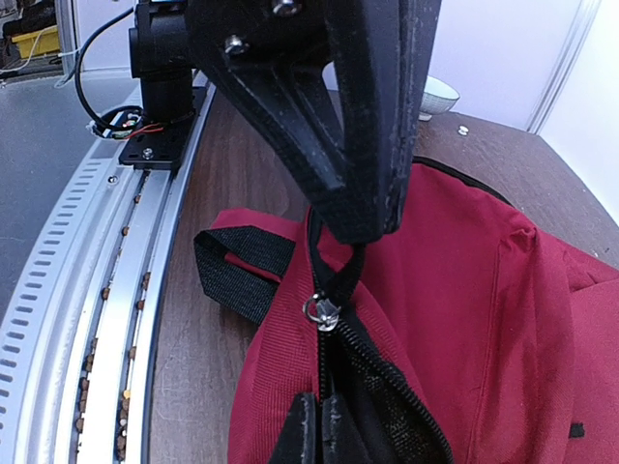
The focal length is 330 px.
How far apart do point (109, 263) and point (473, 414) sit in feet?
0.918

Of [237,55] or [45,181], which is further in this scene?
[45,181]

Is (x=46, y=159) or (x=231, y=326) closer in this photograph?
(x=231, y=326)

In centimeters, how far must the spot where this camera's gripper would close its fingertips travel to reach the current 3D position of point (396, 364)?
2.8

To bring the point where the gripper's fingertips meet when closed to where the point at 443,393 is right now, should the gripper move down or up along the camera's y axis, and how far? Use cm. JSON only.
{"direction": "down", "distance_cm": 4.7}

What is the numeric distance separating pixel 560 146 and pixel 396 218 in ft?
2.511

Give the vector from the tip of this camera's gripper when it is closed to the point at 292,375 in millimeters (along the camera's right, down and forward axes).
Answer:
(-9, -5, 12)

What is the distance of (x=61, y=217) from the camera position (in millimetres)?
237

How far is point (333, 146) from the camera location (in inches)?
3.44

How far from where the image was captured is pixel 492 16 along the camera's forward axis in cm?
47.6

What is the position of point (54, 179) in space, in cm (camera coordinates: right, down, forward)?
(-27.2, -5.3, 26.6)

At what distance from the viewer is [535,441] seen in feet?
0.425

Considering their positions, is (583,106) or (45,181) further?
(583,106)

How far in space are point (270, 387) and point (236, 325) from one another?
0.108m

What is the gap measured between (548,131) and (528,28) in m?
0.256

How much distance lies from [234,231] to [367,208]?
0.126 metres

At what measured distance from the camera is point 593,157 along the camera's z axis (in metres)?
0.506

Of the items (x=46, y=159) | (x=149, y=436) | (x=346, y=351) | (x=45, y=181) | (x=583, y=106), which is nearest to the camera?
(x=346, y=351)

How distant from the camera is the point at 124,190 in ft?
0.897

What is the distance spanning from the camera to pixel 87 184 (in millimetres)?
271

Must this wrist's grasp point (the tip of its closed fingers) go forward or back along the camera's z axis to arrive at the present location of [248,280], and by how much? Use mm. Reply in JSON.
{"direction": "forward", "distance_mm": 87}

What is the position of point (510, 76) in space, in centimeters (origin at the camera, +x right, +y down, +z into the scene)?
(42.6, -33.3, 57.2)

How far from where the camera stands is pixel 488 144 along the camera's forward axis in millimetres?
501

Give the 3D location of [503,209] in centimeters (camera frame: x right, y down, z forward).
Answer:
(17.5, -1.9, 26.9)

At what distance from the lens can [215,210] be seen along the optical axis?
0.925 feet

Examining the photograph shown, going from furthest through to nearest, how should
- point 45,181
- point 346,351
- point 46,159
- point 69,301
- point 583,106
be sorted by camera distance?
point 583,106
point 46,159
point 45,181
point 69,301
point 346,351

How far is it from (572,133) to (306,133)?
0.769m
